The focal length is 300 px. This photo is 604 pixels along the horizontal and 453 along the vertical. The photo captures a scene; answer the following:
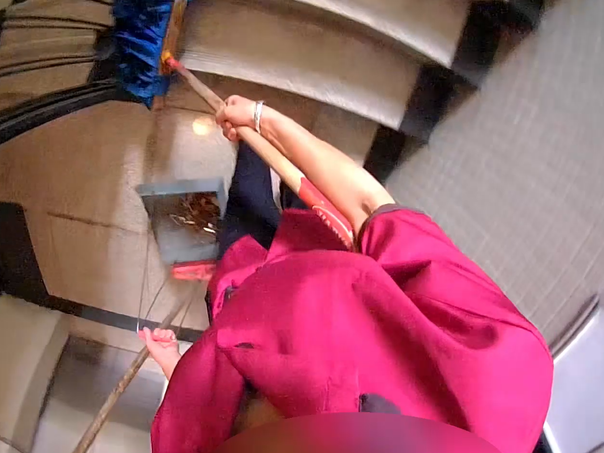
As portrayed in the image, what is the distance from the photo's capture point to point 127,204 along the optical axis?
1.197m

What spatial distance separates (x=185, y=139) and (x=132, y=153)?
0.248m

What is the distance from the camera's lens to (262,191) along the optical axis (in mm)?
722

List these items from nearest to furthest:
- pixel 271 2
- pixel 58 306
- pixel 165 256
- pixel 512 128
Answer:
pixel 512 128
pixel 271 2
pixel 165 256
pixel 58 306

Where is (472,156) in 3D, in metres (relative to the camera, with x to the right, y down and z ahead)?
(0.542, -0.231, 0.807)

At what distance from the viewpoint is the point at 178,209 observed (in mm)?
1080

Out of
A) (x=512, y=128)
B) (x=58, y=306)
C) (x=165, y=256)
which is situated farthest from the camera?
(x=58, y=306)

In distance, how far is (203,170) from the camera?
1.196 meters

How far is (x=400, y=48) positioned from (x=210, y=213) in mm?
926

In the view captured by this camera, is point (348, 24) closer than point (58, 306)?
Yes

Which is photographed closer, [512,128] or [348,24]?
[512,128]

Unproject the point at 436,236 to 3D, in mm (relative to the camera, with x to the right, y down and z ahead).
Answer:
(127, 8, 258)

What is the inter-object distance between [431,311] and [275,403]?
0.116 metres

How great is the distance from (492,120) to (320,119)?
65.0 centimetres

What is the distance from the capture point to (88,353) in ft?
4.621

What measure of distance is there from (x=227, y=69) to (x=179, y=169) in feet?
1.686

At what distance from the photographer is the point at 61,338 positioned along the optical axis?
1408 millimetres

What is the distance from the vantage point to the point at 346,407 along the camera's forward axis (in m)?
0.151

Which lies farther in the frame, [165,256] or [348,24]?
[165,256]

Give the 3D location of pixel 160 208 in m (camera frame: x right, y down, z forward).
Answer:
(-0.564, -0.079, 1.086)

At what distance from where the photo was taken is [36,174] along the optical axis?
106.8 centimetres

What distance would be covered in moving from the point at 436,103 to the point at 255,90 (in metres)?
0.689

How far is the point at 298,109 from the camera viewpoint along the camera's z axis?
109.4 cm
